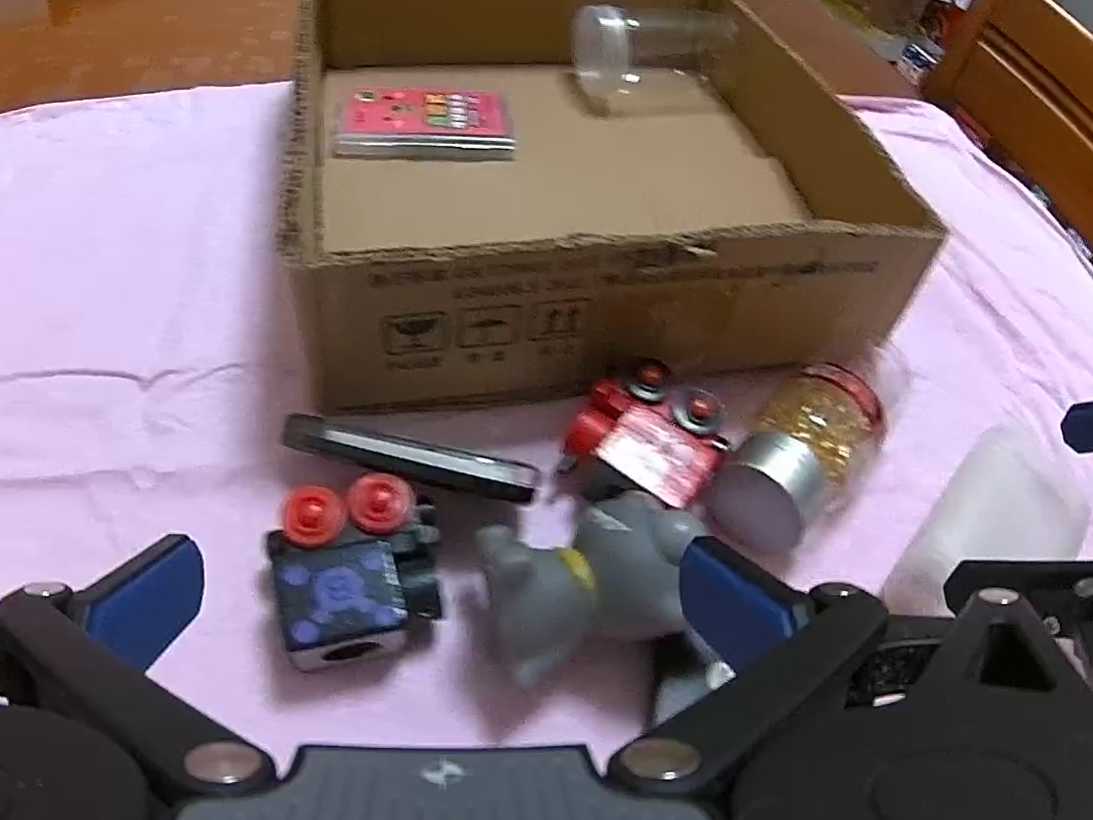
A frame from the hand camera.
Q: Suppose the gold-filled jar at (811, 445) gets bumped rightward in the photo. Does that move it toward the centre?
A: no
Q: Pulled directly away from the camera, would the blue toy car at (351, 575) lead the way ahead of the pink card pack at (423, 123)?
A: no
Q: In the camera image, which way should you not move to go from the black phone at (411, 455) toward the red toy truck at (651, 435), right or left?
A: left
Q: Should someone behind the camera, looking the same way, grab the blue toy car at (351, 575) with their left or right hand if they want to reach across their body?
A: right
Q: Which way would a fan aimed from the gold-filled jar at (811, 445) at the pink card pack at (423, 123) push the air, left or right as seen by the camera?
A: left
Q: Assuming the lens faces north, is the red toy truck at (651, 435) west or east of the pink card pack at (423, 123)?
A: east
